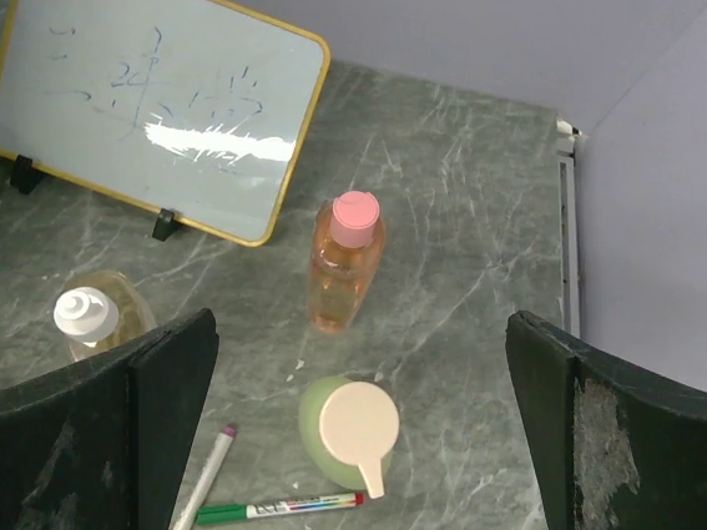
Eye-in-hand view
1. Guess how far pixel (652, 72) is from the lens. A rough figure will do.
Estimated at 53 cm.
2. Range to pixel (321, 231)? A rough figure will do.
I'd say 35 cm.
3. Camera distance of pixel (263, 228)? A rough figure will do.
Roughly 49 cm.
4. Which one is more in the foreground, pixel (107, 439) or pixel (218, 433)?
That would be pixel (107, 439).
5. I'd like the distance from the camera to pixel (172, 3). A rough figure will do.
Its depth is about 46 cm.
